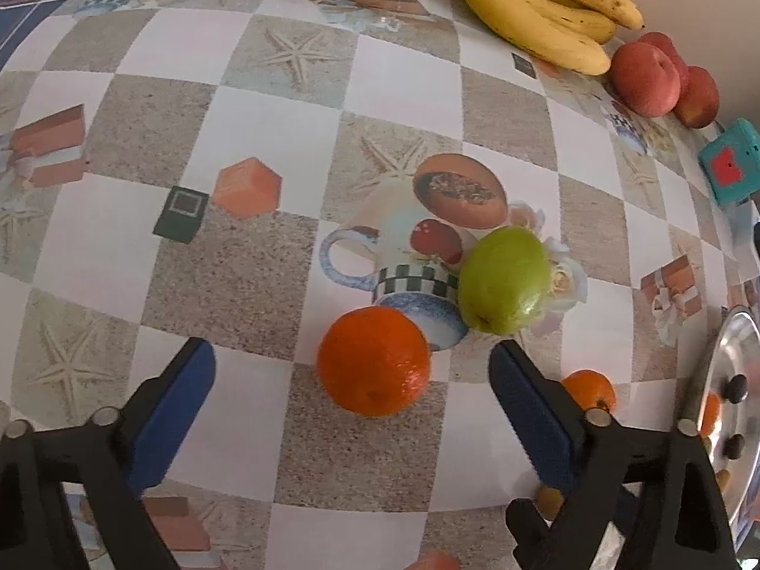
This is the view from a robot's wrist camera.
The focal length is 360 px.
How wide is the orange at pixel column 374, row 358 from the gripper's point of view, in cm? 3.8 centimetres
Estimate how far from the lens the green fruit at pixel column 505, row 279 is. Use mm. 129 millimetres
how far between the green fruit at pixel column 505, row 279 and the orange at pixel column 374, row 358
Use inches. 2.4 inches
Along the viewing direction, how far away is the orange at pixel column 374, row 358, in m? 0.109 metres
